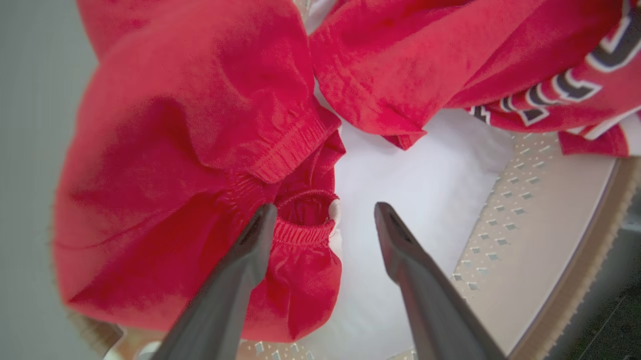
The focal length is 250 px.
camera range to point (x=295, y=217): 0.157 meters
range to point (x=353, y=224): 0.195 meters
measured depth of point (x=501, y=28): 0.098 meters
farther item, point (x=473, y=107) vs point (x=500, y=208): point (x=500, y=208)
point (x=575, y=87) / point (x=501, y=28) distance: 0.039 meters
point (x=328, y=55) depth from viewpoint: 0.134 meters
